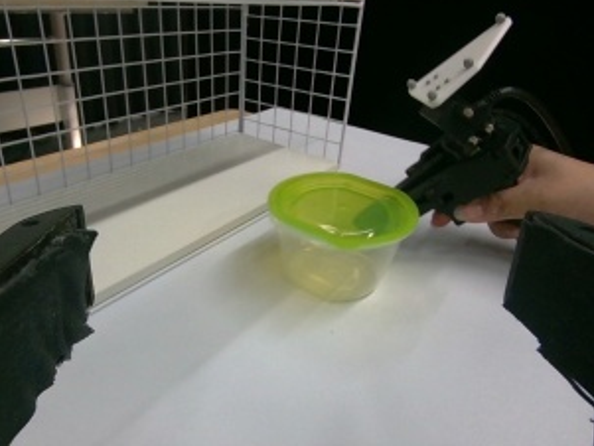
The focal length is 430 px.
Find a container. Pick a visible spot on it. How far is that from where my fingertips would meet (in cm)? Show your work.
Where the fingertips would meet: pixel (295, 237), depth ~ 11.4 cm
Container: pixel (344, 218), depth ~ 35.1 cm
Ahead = object depth - fingertip depth = 35.1 - 11.4 = 23.7 cm
Right of the fingertips ~ 6.0 cm
Down from the fingertips ~ -0.1 cm
Total distance = sqrt(ahead**2 + right**2 + down**2) = sqrt(23.7**2 + 6.0**2 + (-0.1)**2) = 24.4 cm
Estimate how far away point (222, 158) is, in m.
0.50
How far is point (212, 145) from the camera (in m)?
0.54
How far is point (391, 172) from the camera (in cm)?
53.4
